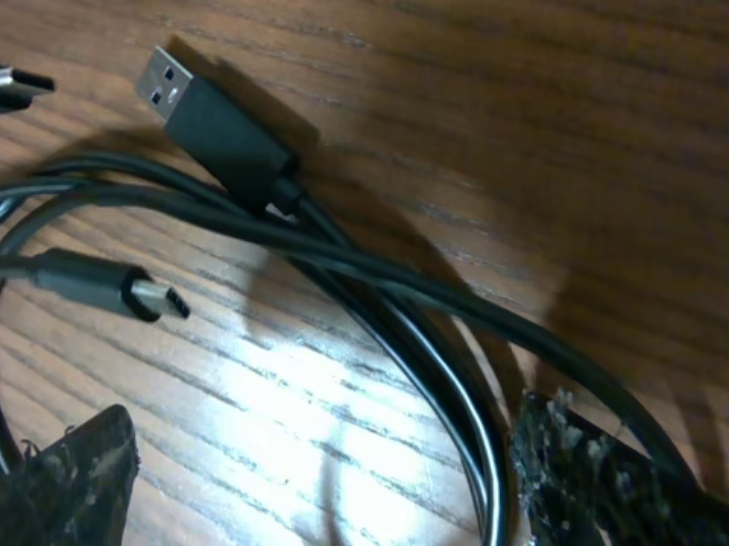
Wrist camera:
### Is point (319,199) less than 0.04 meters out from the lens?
no

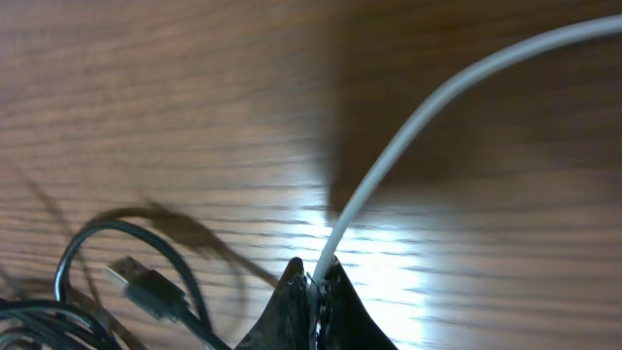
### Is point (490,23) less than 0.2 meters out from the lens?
yes

